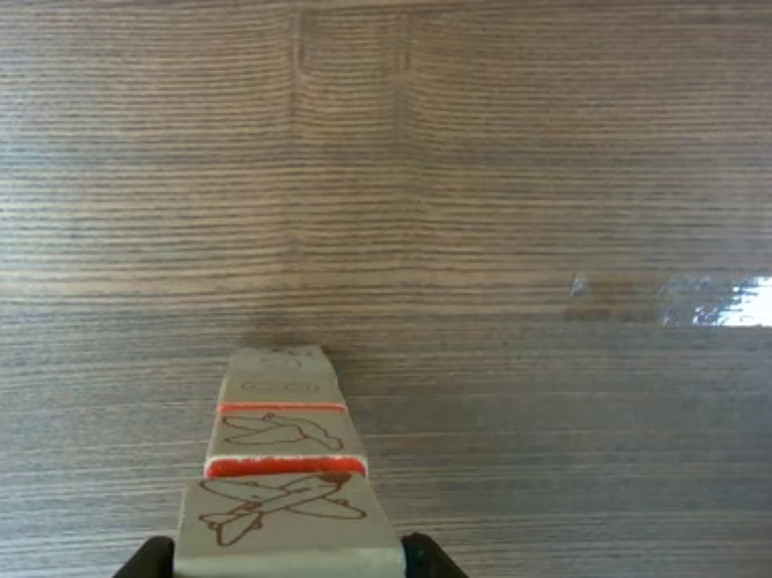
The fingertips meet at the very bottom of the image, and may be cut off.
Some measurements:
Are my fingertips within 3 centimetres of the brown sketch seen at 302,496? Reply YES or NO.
YES

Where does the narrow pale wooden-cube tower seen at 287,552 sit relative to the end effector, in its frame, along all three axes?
It needs 0.0 centimetres right, 0.9 centimetres up and 0.5 centimetres back.

